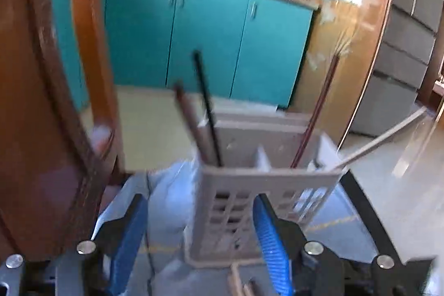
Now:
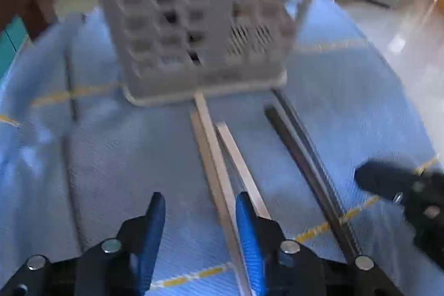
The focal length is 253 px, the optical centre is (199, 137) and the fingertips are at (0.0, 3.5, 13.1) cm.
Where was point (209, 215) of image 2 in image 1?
out of view
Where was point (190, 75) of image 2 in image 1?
[231, 253]
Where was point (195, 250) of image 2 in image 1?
out of view
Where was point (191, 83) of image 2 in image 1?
[230, 256]
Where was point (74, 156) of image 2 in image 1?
[154, 294]
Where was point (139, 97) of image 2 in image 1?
[196, 261]
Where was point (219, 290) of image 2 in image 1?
out of view
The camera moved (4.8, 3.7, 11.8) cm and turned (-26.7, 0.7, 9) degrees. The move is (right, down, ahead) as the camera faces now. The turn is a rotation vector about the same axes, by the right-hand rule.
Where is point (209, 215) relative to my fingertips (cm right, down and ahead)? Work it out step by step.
Same point in image 1: out of view, so can't triangulate
Depth by eye ≈ 14.0 cm
Right of the camera ≈ 0.6 cm
Down from the camera ≈ 4.5 cm
From the fingertips = (right, down, depth) - fingertips = (0.6, 4.5, 14.0) - (0.0, 3.5, 13.1) = (0.6, 1.0, 0.9) cm
Between the fingers? maybe
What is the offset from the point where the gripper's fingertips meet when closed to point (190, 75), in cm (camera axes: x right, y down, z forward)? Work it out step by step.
Same point in image 1: (231, 253)
Lens distortion: too large to triangulate
Depth by eye ≈ 16.0 cm
Right of the camera = (x - centre x) · depth / focal length = (190 - 199) · 16.0 / 253 = -0.6 cm
Down from the camera = (y - centre y) · depth / focal length = (75 - 137) · 16.0 / 253 = -3.9 cm
From the fingertips = (right, down, depth) - fingertips = (-0.6, -3.9, 16.0) - (0.0, 3.5, 13.1) = (-0.6, -7.4, 2.9) cm
Between the fingers? no
